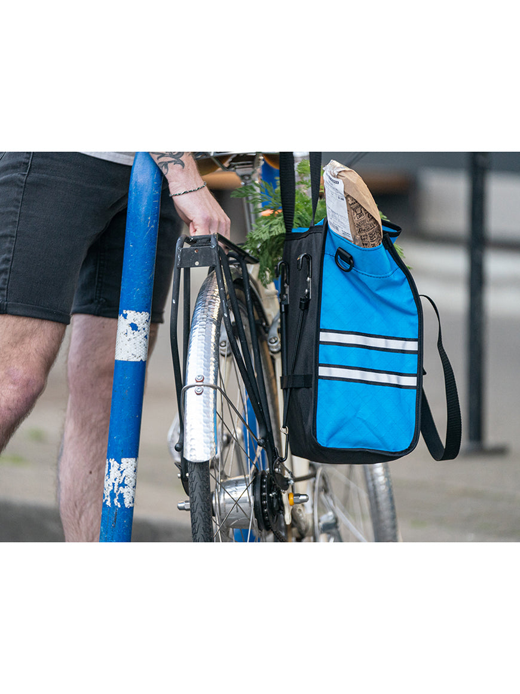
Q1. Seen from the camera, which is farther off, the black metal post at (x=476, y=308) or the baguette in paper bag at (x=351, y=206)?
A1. black metal post

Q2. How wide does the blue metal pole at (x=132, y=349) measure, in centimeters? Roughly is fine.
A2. 5

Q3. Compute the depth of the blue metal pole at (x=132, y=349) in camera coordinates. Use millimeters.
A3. 1480

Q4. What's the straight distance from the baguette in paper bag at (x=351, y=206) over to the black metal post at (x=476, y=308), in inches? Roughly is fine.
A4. 81

